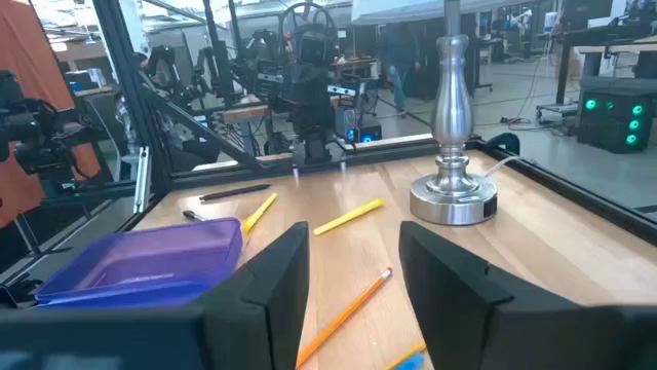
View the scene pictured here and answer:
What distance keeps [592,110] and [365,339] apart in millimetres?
3598

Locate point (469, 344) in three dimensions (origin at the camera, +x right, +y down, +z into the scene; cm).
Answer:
(2.9, 3.2, 6.7)

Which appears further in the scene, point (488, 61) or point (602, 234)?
point (488, 61)

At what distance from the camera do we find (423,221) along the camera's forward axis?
0.474m

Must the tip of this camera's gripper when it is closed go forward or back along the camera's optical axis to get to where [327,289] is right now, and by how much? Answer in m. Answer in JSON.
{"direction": "forward", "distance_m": 0.248}

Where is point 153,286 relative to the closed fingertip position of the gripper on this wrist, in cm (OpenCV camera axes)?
(-18.8, 8.4, 22.7)

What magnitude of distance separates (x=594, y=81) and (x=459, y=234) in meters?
3.571

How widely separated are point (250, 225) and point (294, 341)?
0.463 meters

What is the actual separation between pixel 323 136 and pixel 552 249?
0.480 meters

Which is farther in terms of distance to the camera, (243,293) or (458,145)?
(458,145)

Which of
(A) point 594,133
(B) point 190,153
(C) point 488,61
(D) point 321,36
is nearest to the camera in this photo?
(D) point 321,36

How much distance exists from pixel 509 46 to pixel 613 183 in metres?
2.767

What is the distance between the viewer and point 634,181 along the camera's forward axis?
2281 mm

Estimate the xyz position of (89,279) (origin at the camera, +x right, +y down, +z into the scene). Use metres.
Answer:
(-0.303, 0.119, 0.421)

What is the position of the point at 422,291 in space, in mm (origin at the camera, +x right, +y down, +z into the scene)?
(26, 29, 90)

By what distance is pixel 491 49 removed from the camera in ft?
14.635

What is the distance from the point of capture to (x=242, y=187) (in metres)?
0.700

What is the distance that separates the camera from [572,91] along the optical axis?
366.9cm

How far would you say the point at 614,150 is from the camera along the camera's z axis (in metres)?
2.818

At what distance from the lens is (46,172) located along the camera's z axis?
718 mm

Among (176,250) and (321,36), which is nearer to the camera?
(176,250)

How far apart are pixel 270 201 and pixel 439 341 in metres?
0.538

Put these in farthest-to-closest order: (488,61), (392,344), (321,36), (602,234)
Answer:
(488,61)
(321,36)
(602,234)
(392,344)

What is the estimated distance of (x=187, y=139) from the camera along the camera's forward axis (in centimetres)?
81.2

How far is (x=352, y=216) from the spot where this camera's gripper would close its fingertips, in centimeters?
39.6

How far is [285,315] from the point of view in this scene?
7.1cm

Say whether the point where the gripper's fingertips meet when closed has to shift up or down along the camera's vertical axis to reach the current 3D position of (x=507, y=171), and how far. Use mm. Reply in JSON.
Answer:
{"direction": "up", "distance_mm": 44}
